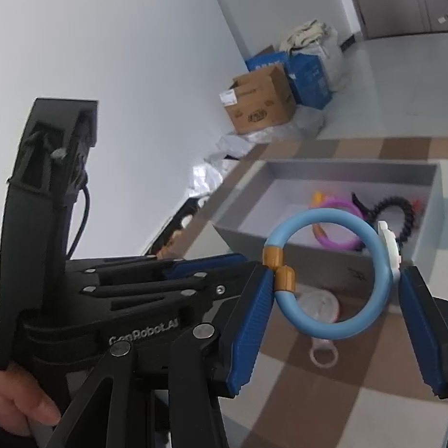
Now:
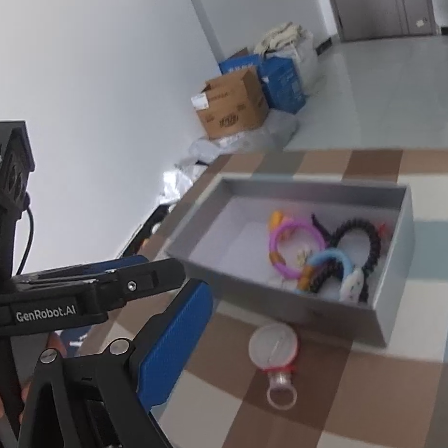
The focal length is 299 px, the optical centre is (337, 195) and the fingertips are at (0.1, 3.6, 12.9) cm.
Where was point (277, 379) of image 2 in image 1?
[320, 340]
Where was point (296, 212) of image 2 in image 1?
[336, 191]
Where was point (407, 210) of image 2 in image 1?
[438, 187]
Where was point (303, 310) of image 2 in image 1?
[344, 275]
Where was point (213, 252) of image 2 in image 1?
[257, 229]
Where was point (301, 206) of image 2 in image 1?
[341, 186]
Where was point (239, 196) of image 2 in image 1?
[281, 178]
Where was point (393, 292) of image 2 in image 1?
[425, 260]
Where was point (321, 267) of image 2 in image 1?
[360, 238]
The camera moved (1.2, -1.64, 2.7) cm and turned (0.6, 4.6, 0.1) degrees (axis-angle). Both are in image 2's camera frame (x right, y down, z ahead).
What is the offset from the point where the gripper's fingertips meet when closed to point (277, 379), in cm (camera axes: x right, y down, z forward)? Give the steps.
In image 1: (320, 340)
Lens distortion: too large to triangulate
Depth by eye ≈ 16.6 cm
Right of the camera ≈ -4.0 cm
Down from the camera ≈ 12.0 cm
Offset = (right, down, depth) - fingertips = (-4.0, 12.0, 16.6) - (0.1, 3.6, 12.9) = (-4.1, 8.4, 3.7) cm
Is that point where the fingertips would close? no
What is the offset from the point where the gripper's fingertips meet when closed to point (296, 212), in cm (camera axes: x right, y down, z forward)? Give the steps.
In image 1: (336, 191)
Lens distortion: small
Without the rotation = (336, 191) rotated by (-0.6, -4.6, -0.1) degrees = (312, 194)
Disparity in y = 194 - 212 = -18 px
Pixels from centre = 194 - 195 = -1 px
Depth = (focal length × move down - pixels from centre × move ahead) / disparity = (299 × (-1.64) - (-1) × 2.7) / (-18) = (-490.36 - (-2.7)) / (-18) = -487.66 / (-18) = 27.1 cm
Right of the camera = (x - centre x) × depth / focal length = (296 - 337) × 27.1 / 299 = -3.7 cm
Down from the camera = (y - centre y) × depth / focal length = (212 - 195) × 27.1 / 299 = 1.5 cm
Offset = (right, down, depth) - fingertips = (-3.7, 1.5, 27.1) - (0.1, 3.6, 12.9) = (-3.8, -2.1, 14.2) cm
Is that point where the fingertips would close? no
